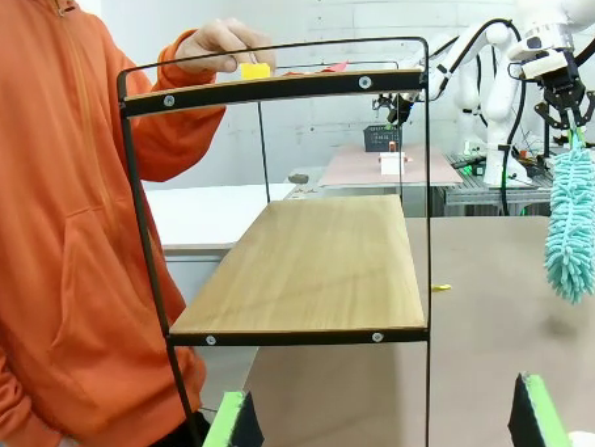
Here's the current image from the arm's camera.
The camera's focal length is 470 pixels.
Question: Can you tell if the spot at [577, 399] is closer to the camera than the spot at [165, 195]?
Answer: Yes

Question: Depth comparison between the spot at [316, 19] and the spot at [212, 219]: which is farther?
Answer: Comparing the spot at [212, 219] and the spot at [316, 19], the more distant object is the spot at [316, 19].

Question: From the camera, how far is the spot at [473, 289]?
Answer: From the viewpoint of this photo, the spot at [473, 289] is 0.72 m away.

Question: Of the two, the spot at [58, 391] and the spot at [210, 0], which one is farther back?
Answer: Given the spot at [58, 391] and the spot at [210, 0], the farther one from the lens is the spot at [210, 0].

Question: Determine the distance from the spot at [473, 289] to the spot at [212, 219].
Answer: A straight line from the spot at [473, 289] to the spot at [212, 219] would be 0.79 m long.

